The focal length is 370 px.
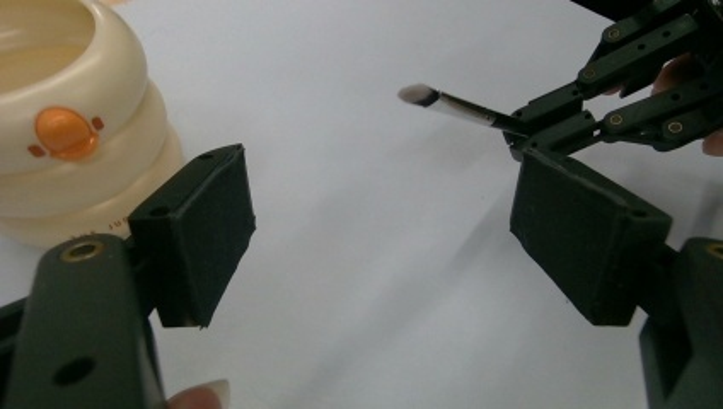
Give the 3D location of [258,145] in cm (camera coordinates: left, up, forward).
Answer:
(7.2, 4.1, 25.9)

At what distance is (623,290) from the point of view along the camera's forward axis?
78mm

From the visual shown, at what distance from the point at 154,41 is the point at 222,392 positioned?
0.277 m

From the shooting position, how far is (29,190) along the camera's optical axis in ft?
0.501

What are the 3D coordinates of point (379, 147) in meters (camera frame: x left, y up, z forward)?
(-0.013, 0.043, 0.275)

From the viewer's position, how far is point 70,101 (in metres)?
0.141

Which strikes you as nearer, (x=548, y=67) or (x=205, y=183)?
(x=205, y=183)

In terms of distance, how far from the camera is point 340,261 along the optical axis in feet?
0.727

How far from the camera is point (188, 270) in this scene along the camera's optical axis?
7.6cm

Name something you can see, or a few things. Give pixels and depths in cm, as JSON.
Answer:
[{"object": "pot", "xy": [69, 128], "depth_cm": 13.9}]

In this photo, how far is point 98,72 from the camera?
0.148 metres

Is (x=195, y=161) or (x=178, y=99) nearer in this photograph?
(x=195, y=161)

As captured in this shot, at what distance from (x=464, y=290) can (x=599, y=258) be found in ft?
0.496

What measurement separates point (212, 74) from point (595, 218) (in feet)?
0.955

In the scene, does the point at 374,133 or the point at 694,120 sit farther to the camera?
the point at 374,133

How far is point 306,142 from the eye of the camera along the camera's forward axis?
267 mm

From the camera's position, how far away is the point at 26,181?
0.489 feet

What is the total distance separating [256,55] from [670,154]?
0.367 meters
